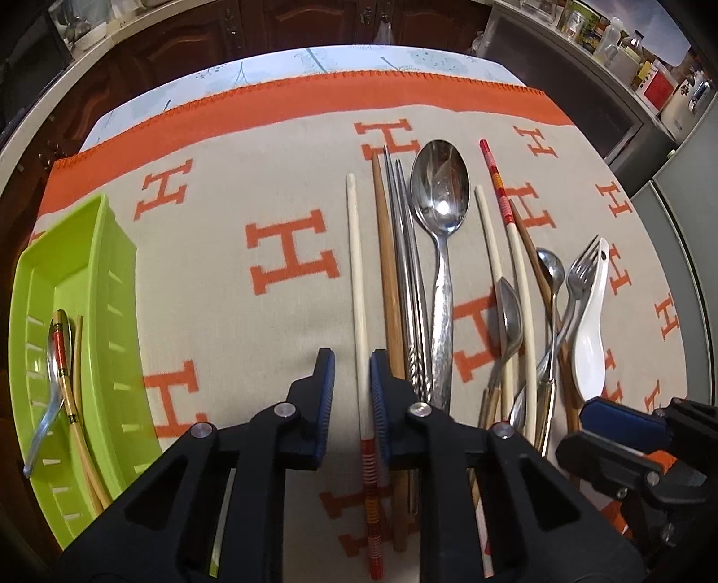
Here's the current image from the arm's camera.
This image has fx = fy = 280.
Estimate the real-world distance between the spot at pixel (578, 277) and the spot at pixel (300, 174). (in mm) Roughly is fine. Digits only. Answer: 209
The spot at pixel (418, 427) and the spot at pixel (281, 199): how much farther off is the second one? (in mm) Roughly is fine. Digits only. Answer: 89
Can you measure the spot at pixel (418, 427) to the spot at pixel (281, 199)? (in mm) Roughly is fine. Digits only. Answer: 144
